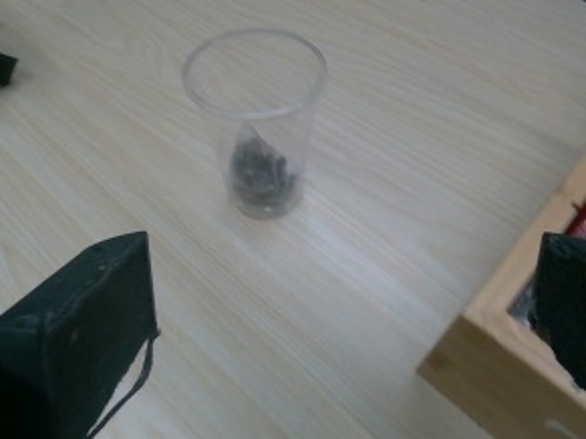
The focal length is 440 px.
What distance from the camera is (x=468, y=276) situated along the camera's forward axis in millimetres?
255

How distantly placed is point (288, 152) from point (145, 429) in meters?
0.152

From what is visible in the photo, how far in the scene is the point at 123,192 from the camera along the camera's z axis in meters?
0.291

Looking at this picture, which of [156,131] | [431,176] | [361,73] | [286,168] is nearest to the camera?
[286,168]

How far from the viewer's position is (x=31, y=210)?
11.10 inches

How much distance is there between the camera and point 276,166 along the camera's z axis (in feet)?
0.769

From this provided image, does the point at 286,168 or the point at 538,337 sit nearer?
the point at 538,337

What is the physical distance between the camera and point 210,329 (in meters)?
0.237

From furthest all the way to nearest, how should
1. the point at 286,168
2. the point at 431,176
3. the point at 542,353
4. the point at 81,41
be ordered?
the point at 81,41
the point at 431,176
the point at 286,168
the point at 542,353

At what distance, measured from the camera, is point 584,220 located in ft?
0.639

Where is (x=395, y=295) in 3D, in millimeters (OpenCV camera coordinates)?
(59, 43, 248)

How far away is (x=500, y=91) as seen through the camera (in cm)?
35.2

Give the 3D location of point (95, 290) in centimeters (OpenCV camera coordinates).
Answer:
(-3.1, 1.1, 7.0)

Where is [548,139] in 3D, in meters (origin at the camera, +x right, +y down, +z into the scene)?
(0.191, -0.059, 0.321)

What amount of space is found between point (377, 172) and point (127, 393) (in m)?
0.202

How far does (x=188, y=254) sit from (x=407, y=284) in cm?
13.1

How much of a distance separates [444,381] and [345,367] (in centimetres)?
4.9

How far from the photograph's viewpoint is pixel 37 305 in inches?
2.52

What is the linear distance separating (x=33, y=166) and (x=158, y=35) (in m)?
0.167

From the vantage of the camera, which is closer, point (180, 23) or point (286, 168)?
point (286, 168)

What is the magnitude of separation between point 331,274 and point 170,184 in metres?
0.125

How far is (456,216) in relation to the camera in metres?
0.280

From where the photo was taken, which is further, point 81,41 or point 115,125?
point 81,41
